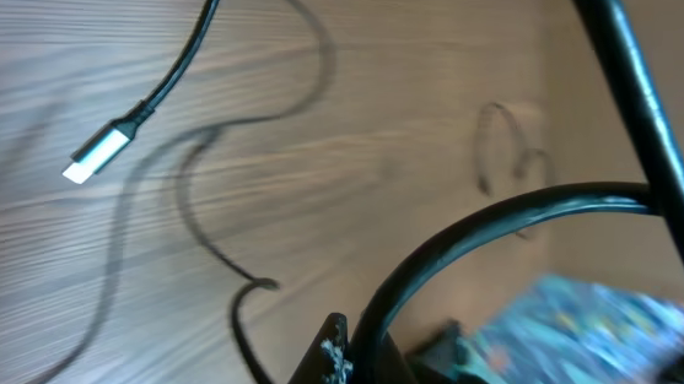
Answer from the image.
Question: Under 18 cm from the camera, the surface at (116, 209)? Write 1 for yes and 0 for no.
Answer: 0

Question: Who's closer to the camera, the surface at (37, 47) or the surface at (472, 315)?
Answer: The surface at (37, 47)

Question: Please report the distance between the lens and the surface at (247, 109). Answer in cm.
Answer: Roughly 44.9 cm

